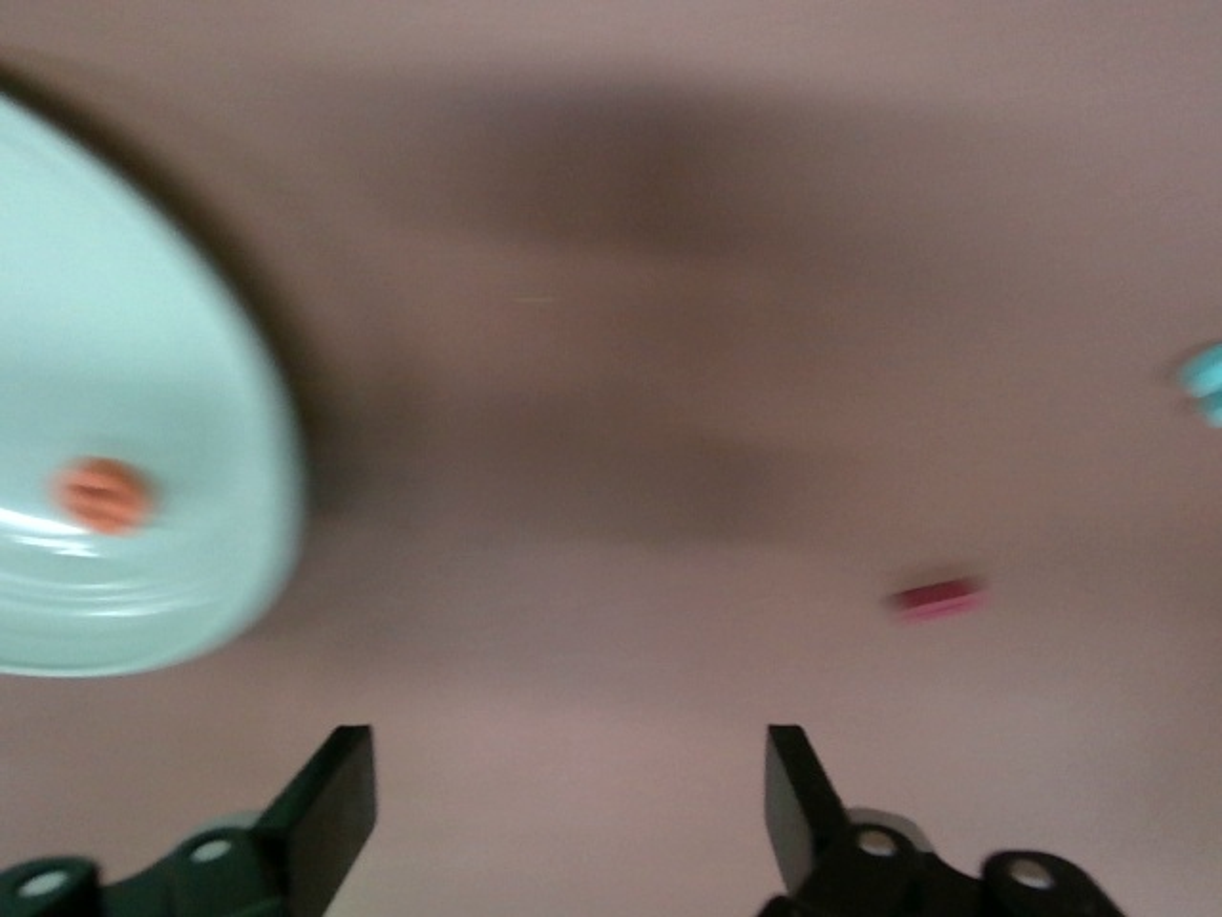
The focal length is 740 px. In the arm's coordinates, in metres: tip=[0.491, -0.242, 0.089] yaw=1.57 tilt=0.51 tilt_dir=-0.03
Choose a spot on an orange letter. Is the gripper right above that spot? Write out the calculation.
Orange letter: at (100, 493)
Where the gripper would land: (587, 495)
Gap right in the image ≈ -0.155 m
Gap up in the image ≈ 0.009 m
Image right, in the arm's axes = (cos(yaw), sin(yaw)) = (cos(1.57), sin(1.57)) = (0.001, 1.000)
Image up, in the arm's axes = (-sin(yaw), cos(yaw)) = (-1.000, 0.001)
Move = gap right · image right + gap up · image up = -0.155 · (0.001, 1.000) + 0.009 · (-1.000, 0.001) = (-0.009, -0.155) m
New position = tip + move = (0.491, -0.242) + (-0.009, -0.155) = (0.482, -0.397) m
Distance to move = √((-0.009)² + (-0.155)²) = 0.155 m
Lined up (within 0.02 m)? 0.155 ≥ 0.02, so no
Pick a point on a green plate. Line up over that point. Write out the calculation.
Green plate: at (117, 327)
Where the gripper would land: (587, 495)
Gap right in the image ≈ -0.128 m
Gap up in the image ≈ 0.064 m
Image right, in the arm's axes = (cos(yaw), sin(yaw)) = (cos(1.57), sin(1.57)) = (0.001, 1.000)
Image up, in the arm's axes = (-sin(yaw), cos(yaw)) = (-1.000, 0.001)
Move = gap right · image right + gap up · image up = -0.128 · (0.001, 1.000) + 0.064 · (-1.000, 0.001) = (-0.064, -0.128) m
New position = tip + move = (0.491, -0.242) + (-0.064, -0.128) = (0.427, -0.370) m
Distance to move = √((-0.064)² + (-0.128)²) = 0.143 m
Already lined up (within 0.02 m)? 0.143 ≥ 0.02, so no
